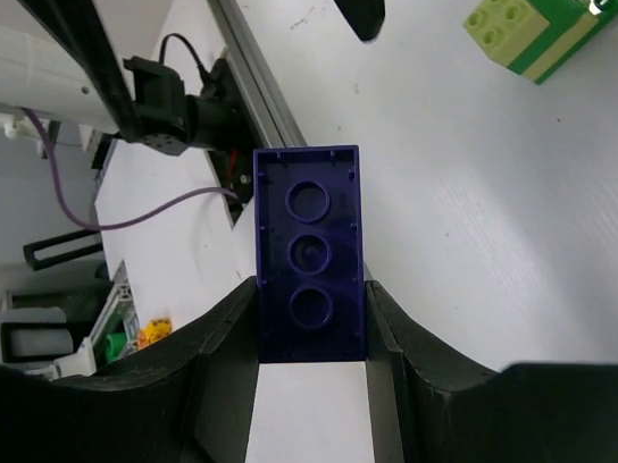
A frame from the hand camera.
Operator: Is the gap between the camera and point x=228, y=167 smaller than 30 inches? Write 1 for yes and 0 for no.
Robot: 1
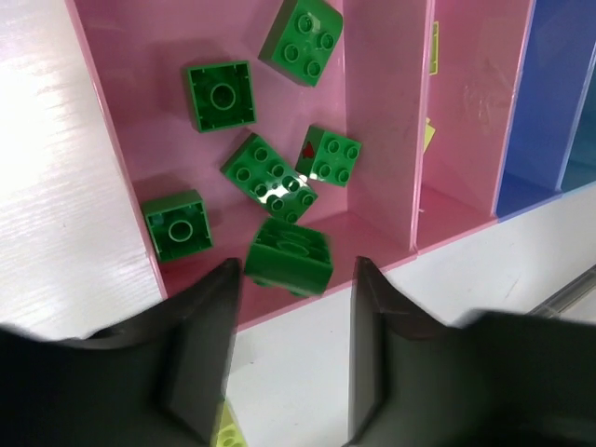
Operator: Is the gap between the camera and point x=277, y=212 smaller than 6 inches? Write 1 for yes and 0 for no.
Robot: 0
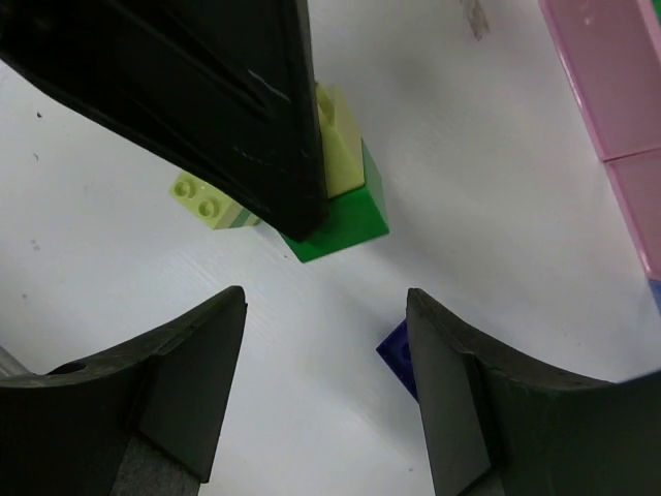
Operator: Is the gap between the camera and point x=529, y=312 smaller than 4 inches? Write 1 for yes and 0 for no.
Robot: 0
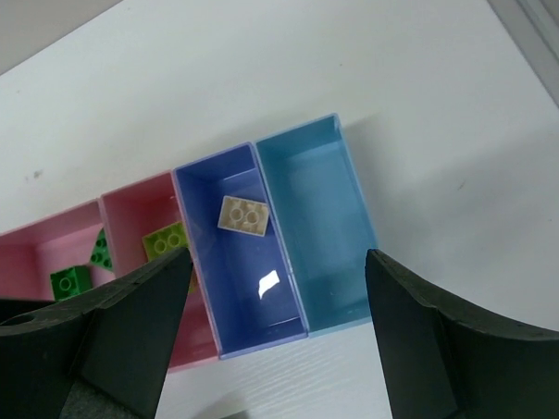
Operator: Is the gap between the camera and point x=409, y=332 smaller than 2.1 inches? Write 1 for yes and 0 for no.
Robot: 0
